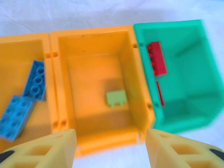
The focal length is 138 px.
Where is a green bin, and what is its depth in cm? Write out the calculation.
Location: (175, 24)
Edge pixels: (172, 21), (192, 129)
Span in pixels = sqrt((192 - 172)^2 + (129 - 21)^2) = 110 px
Actual span ≈ 17.9 cm
Distance from the camera = focal length * actual span / span in pixels = 138 * 17.9 / 110 = 22.5 cm
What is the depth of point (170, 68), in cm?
28.5
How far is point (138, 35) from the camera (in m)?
0.203
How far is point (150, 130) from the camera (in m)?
0.085
